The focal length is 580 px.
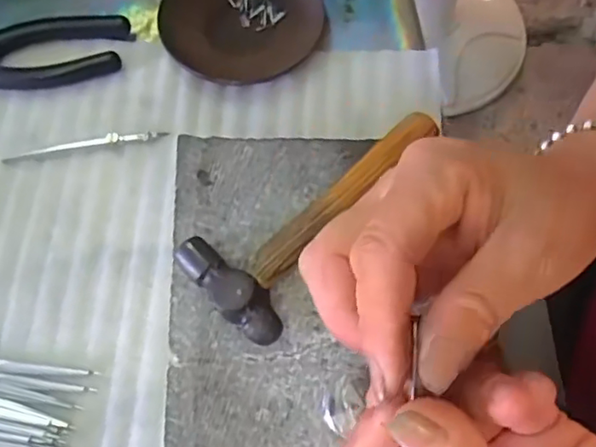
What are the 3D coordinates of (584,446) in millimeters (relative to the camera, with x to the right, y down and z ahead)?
(101, 79, 204)

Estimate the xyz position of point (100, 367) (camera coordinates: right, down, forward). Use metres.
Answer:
(-0.114, 0.083, 0.338)

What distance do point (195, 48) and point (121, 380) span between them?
23.1cm

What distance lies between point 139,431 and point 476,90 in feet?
3.112

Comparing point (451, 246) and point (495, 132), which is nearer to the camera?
point (451, 246)

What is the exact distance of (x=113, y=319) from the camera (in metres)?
0.349

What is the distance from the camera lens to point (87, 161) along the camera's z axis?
39.2 cm

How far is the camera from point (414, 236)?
176 mm

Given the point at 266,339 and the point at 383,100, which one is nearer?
the point at 266,339

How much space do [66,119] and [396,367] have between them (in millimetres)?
325

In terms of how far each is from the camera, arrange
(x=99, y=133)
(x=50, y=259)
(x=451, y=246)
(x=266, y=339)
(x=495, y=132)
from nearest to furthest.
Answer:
(x=451, y=246) < (x=266, y=339) < (x=50, y=259) < (x=99, y=133) < (x=495, y=132)

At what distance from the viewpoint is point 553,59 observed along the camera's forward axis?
1082mm

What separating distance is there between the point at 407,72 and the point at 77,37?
0.238 metres

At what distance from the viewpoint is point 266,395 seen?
28.0 centimetres

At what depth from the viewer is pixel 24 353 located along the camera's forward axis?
341 millimetres

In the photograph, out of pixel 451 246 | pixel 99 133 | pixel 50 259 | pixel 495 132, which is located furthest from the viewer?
pixel 495 132

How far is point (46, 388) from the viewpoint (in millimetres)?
332

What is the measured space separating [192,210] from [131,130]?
0.120 meters

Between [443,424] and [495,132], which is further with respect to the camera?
[495,132]

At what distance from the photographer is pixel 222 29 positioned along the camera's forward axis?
0.429 metres

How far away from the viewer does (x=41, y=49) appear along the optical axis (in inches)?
16.53

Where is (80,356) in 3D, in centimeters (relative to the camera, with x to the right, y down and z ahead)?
(-12.6, 7.7, 34.0)

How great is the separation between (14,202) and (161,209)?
0.097 meters
